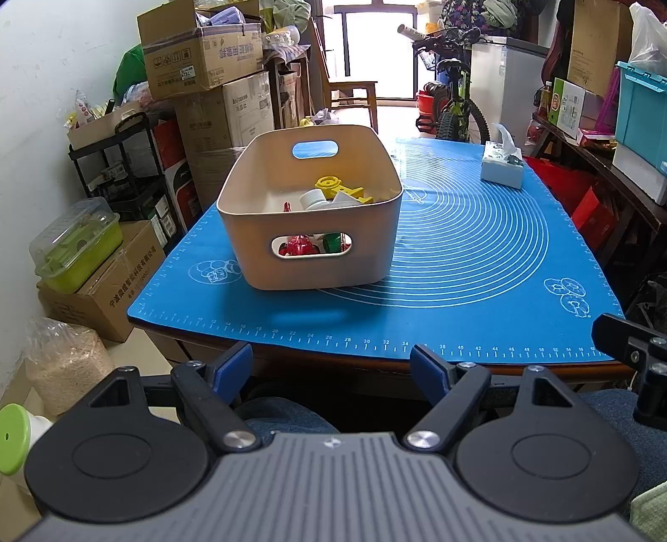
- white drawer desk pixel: no white drawer desk in this image
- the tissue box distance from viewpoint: 21in
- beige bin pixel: column 309, row 259
